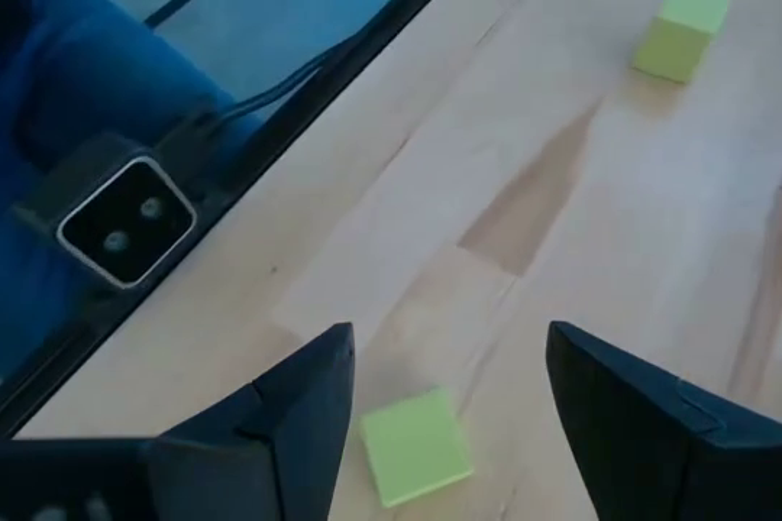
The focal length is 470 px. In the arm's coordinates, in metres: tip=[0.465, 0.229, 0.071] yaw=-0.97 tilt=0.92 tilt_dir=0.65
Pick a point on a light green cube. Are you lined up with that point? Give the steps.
Light green cube: at (414, 445)
Spot straight below the gripper: (453, 414)
Error right in the picture ≈ -0.013 m
Error up in the picture ≈ -0.010 m
Picture right, in the arm's axes = (cos(yaw), sin(yaw)) = (cos(-0.97), sin(-0.97)) = (0.565, -0.825)
Picture up, in the arm's axes = (-sin(yaw), cos(yaw)) = (0.825, 0.565)
Move = error right * picture right + error up * picture up = -0.013 * (0.565, -0.825) + (-0.010) * (0.825, 0.565) = (-0.016, 0.005) m
Target = tip + move = (0.465, 0.229) + (-0.016, 0.005) = (0.449, 0.234) m
Length of the move = sqrt((-0.016)^2 + 0.005^2) = 0.017 m
Lined up (within 0.02 m)? 0.017 < 0.02, so yes
